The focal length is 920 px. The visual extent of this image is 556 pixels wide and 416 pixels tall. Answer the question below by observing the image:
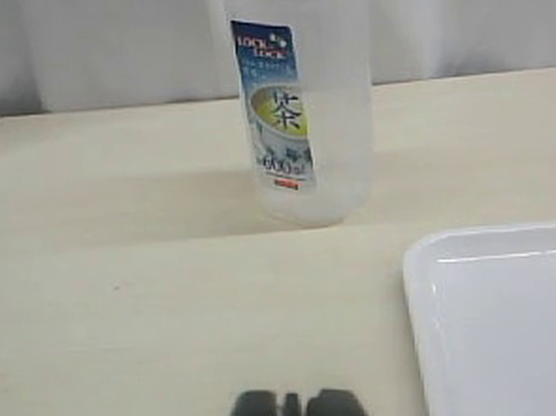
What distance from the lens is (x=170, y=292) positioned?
0.480 metres

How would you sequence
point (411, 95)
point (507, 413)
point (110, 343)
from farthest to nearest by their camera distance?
point (411, 95)
point (110, 343)
point (507, 413)

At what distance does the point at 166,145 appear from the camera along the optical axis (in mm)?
632

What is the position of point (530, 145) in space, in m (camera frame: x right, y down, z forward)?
(0.158, -0.039, 0.577)

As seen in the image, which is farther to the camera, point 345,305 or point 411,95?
point 411,95

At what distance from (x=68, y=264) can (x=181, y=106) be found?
0.674 feet

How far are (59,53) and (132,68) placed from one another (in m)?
0.052

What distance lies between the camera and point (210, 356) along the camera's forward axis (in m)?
0.431

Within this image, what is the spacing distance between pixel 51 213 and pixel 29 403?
0.571 ft

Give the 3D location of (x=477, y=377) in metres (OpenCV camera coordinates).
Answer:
(0.086, 0.073, 0.395)

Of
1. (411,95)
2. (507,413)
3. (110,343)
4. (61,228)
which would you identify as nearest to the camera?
(507,413)

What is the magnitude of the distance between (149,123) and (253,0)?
0.225 metres

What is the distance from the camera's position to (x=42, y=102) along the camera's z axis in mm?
694

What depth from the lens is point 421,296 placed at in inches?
17.41

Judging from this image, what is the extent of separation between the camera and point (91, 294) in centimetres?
48.7

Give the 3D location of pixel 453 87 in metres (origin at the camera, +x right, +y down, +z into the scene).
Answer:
(0.125, -0.086, 0.664)

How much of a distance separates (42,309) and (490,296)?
22.7 centimetres

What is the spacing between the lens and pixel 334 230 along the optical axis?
515 millimetres

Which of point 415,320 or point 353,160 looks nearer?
point 415,320

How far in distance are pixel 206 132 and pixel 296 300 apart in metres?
0.214

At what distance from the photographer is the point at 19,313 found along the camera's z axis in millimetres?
479

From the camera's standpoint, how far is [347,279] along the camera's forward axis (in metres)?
0.473

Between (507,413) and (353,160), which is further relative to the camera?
(353,160)
